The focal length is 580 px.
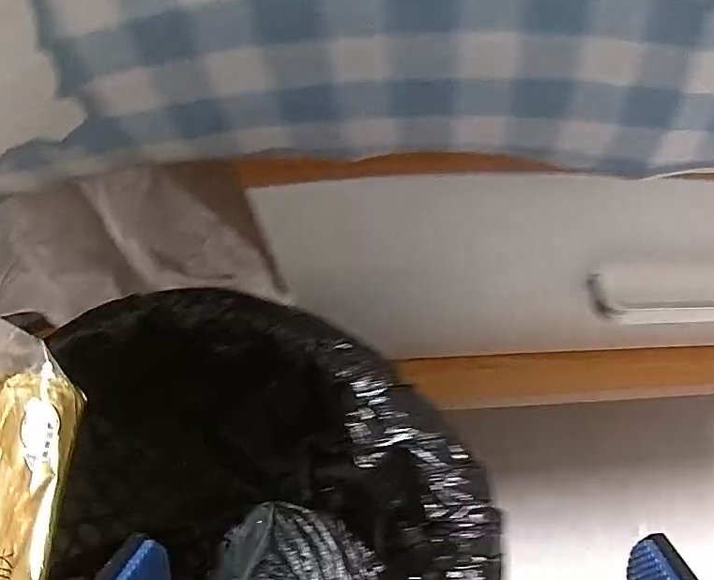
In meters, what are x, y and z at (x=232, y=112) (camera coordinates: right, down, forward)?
(-0.033, -0.048, 0.146)

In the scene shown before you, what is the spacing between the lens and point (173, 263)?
0.288 m

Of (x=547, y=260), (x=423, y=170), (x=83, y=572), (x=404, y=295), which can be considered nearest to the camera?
(x=423, y=170)

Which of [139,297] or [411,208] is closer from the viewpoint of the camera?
[411,208]

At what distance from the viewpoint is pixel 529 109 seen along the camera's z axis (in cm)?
14.3

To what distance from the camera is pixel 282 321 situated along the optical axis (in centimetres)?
25.4

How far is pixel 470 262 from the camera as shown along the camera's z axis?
26.1 centimetres

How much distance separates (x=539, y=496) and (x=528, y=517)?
0.82 inches

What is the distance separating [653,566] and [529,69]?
114mm

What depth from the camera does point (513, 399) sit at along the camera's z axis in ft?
1.080

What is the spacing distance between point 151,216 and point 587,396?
27.0 centimetres

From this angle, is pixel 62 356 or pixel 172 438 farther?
pixel 172 438

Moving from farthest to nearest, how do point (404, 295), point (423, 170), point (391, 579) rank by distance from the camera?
point (404, 295)
point (391, 579)
point (423, 170)

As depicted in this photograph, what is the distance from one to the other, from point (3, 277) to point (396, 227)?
0.278 m

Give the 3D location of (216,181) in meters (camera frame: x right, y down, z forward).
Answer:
(-0.072, -0.057, 0.290)

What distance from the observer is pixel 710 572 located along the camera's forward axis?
15.11 inches

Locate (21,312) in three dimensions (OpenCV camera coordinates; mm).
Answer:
(-221, 6, 336)

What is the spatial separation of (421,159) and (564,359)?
0.594ft

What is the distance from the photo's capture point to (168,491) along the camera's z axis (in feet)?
1.197

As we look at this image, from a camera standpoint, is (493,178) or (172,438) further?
(172,438)

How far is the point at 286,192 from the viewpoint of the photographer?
0.732 ft

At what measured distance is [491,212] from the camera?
23.4 cm

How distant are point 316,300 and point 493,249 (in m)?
0.091
